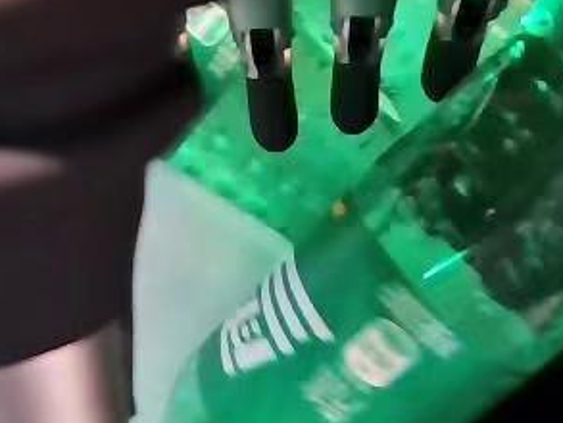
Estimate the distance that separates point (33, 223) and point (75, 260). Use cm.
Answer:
Approx. 0.8 cm.
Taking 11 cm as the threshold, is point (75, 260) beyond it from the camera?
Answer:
No.
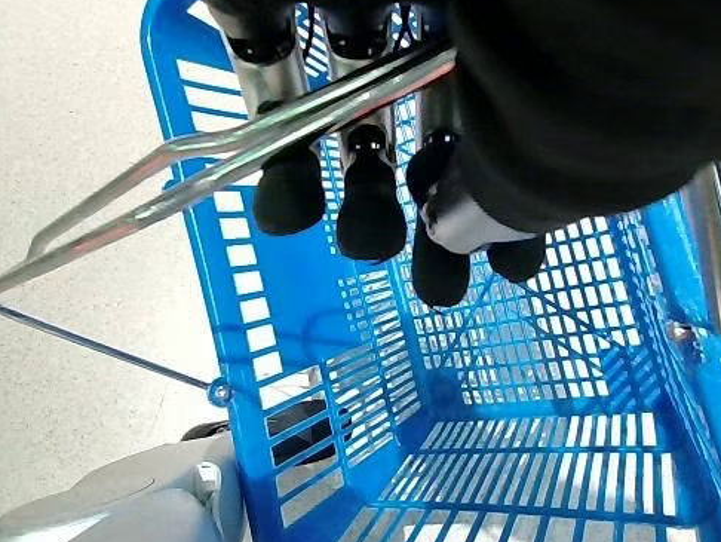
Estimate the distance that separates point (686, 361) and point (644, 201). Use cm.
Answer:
Approx. 13.0 cm.
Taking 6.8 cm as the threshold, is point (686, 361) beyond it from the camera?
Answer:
Yes.
